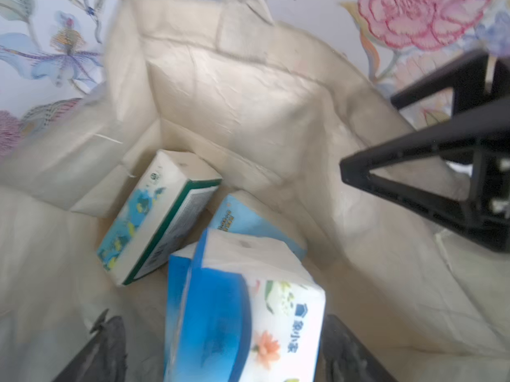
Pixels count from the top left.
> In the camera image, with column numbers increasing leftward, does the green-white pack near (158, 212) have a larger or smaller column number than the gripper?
Larger.
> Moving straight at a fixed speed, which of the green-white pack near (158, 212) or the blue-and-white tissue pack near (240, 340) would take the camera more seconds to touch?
The green-white pack.
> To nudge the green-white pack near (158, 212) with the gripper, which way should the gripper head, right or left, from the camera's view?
Left.
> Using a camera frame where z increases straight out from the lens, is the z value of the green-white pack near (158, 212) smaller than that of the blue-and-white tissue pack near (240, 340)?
No.
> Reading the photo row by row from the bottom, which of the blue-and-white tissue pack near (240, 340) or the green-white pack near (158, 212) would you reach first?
The blue-and-white tissue pack.
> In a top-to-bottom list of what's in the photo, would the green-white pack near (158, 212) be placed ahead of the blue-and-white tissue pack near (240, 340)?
Yes.
